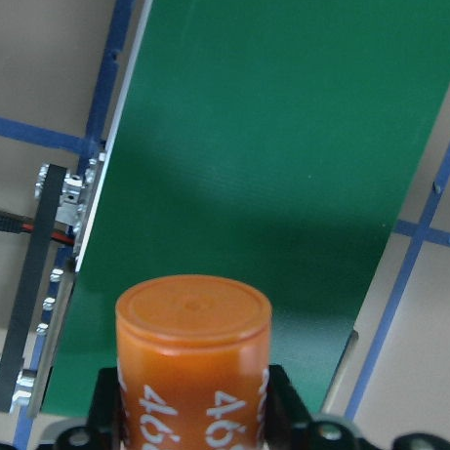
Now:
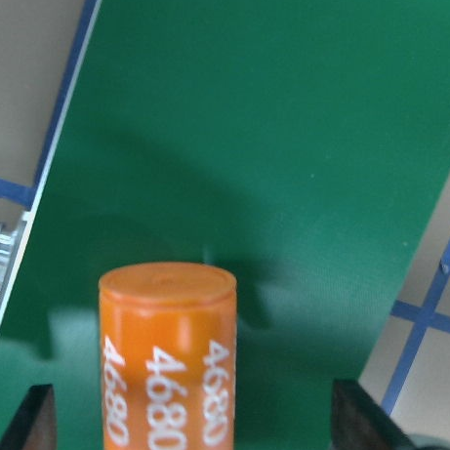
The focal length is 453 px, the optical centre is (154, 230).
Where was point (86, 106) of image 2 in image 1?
[150, 61]
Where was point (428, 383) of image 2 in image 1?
[424, 289]
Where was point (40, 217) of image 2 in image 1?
[116, 156]
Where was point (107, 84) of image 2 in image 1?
[167, 41]
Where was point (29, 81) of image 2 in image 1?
[77, 42]
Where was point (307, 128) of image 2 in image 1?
[330, 69]
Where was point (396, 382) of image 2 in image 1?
[398, 289]
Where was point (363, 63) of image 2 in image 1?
[374, 12]
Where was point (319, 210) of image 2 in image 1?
[340, 138]
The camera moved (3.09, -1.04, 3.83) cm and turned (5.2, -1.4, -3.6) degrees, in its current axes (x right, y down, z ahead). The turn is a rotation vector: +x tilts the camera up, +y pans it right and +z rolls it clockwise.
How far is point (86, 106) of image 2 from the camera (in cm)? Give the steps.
Same point in image 1: (150, 61)
Lens distortion: small
Without the rotation = (150, 61) rotated by (-5.2, 1.4, 3.6) degrees = (170, 107)
Parallax in x = 170 − 86 = 84 px
Pixels from centre = 170 − 154 = 16 px
Depth = (focal length × move right − pixels from centre × move ahead) / parallax = (453 × 3.09 − 16 × 3.83) / 84 = (1399.77 − 61.28) / 84 = 1338.49 / 84 = 15.9 cm
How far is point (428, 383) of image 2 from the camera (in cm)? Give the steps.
Same point in image 1: (424, 289)
Lens distortion: small
Without the rotation = (424, 289) rotated by (-5.2, 1.4, 3.6) degrees = (439, 351)
Parallax in y = 351 − 383 = -32 px
Pixels from centre = 351 − 230 = 121 px
Depth = (focal length × move down − pixels from centre × move ahead) / parallax = (453 × (-1.04) − 121 × 3.83) / (-32) = (-471.12 − 463.43) / (-32) = -934.55 / (-32) = 29.2 cm
